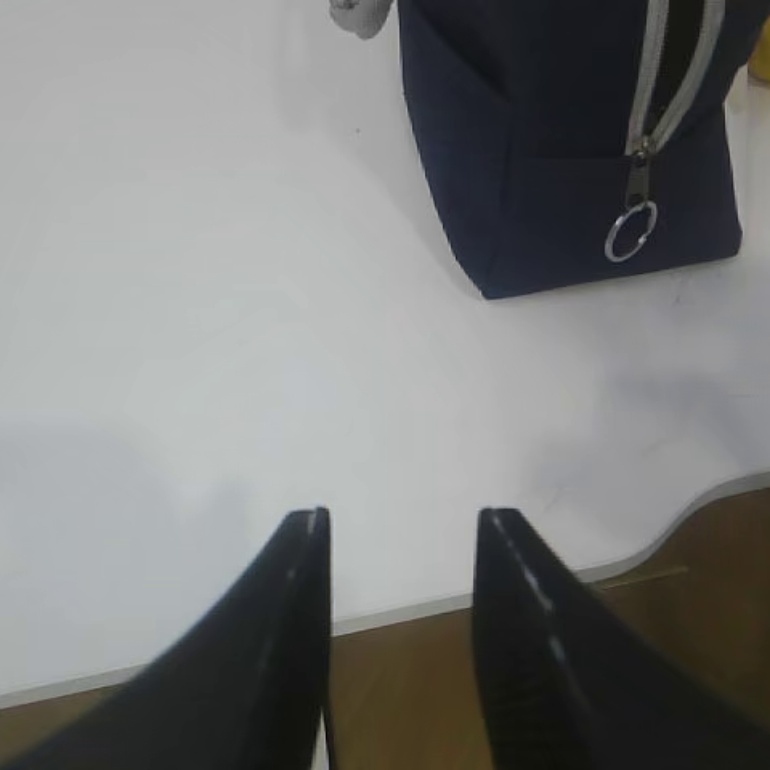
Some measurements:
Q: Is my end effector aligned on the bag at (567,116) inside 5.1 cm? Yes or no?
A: No
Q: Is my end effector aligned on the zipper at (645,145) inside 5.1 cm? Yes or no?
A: No
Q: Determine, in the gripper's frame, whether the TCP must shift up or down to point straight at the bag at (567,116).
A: Up
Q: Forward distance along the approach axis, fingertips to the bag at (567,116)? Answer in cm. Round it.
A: 26 cm
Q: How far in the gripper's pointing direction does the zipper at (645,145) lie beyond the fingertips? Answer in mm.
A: 256 mm
